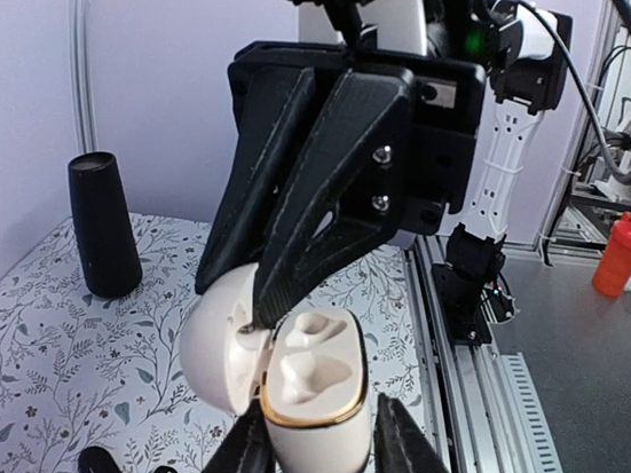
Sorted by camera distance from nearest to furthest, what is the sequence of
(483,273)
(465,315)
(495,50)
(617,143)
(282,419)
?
(282,419) → (495,50) → (483,273) → (465,315) → (617,143)

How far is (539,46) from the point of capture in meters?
0.332

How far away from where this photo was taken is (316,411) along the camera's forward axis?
6.8cm

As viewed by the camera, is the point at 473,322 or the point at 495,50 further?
the point at 473,322

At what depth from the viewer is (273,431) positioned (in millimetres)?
68

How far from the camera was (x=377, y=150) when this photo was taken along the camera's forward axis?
12.2 cm

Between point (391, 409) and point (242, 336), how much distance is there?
0.039 m

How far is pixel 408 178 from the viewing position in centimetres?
14.7

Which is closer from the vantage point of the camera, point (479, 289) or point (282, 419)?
point (282, 419)

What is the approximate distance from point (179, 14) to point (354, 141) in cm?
68.3

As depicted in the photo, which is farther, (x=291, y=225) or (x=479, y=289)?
(x=479, y=289)

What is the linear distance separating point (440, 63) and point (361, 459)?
0.122m

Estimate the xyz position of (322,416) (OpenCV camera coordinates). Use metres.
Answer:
(0.001, 0.033, 0.066)

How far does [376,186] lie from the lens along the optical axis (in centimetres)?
13.1

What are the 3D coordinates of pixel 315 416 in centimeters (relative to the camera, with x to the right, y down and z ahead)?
(0.0, 3.3, 6.6)

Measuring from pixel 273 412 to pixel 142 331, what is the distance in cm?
50.9

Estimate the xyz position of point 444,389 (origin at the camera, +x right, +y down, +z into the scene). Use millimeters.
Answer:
(168, 203, 469)

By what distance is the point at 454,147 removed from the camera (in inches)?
5.32

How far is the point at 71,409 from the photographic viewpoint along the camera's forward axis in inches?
14.84

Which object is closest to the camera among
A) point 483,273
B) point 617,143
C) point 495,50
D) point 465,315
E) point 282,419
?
point 282,419

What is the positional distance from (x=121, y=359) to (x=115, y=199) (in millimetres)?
217

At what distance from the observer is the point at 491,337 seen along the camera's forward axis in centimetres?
54.8

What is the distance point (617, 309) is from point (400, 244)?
48.8cm
